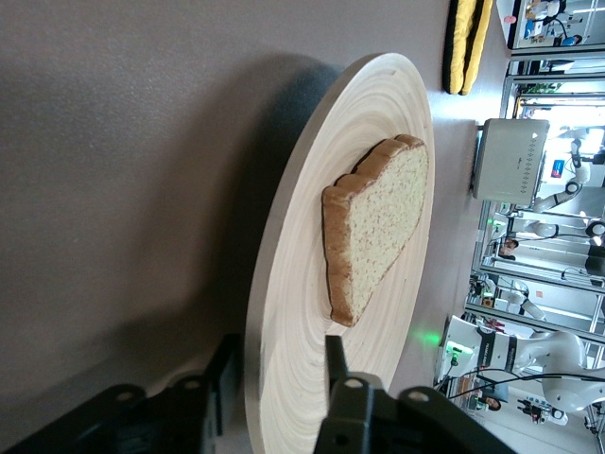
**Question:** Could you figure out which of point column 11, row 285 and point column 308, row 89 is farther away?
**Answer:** Point column 308, row 89

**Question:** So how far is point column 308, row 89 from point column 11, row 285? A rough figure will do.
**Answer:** 186mm

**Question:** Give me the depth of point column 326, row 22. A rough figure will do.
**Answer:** 238mm

